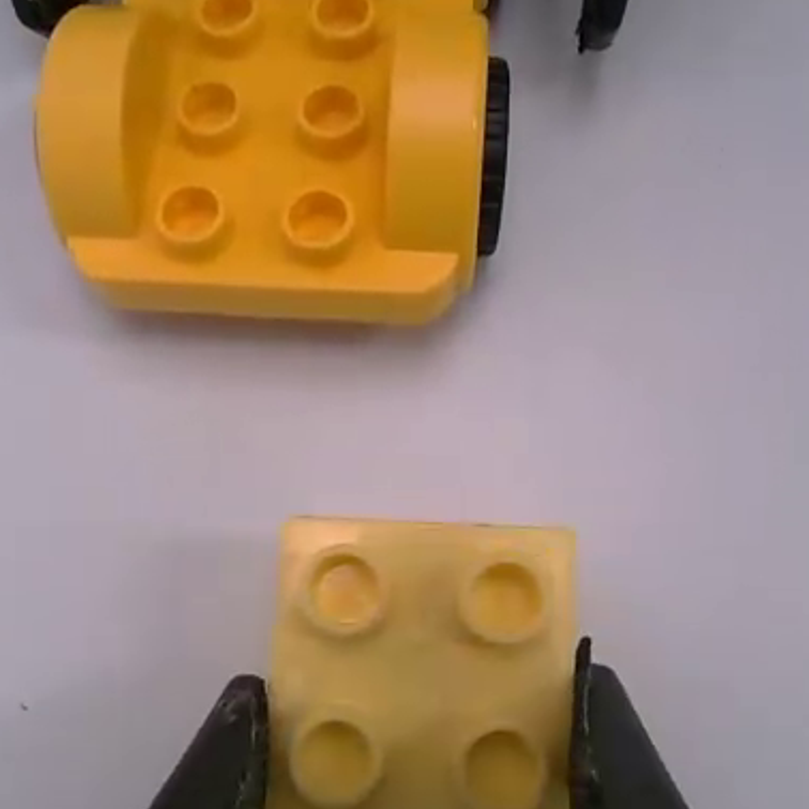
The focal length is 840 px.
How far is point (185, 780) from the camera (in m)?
0.067
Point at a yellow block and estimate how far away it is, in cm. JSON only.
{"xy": [426, 638], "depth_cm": 8.1}
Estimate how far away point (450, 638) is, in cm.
8.1
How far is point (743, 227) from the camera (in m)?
0.125
